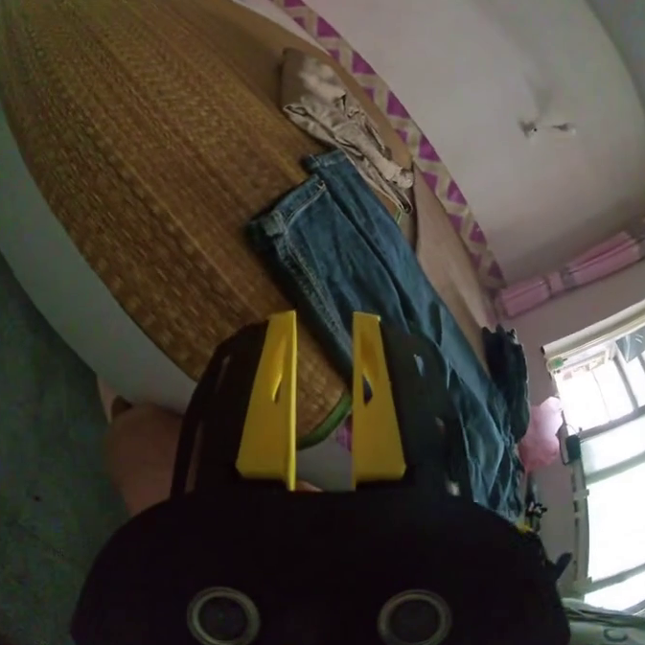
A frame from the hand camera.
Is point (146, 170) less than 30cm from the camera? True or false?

true

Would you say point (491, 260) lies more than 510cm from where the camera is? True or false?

false

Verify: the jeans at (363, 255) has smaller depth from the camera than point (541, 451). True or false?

true

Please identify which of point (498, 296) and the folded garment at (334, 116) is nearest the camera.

folded garment at (334, 116)

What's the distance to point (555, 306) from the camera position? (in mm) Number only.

2122

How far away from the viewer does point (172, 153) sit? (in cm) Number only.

22.7

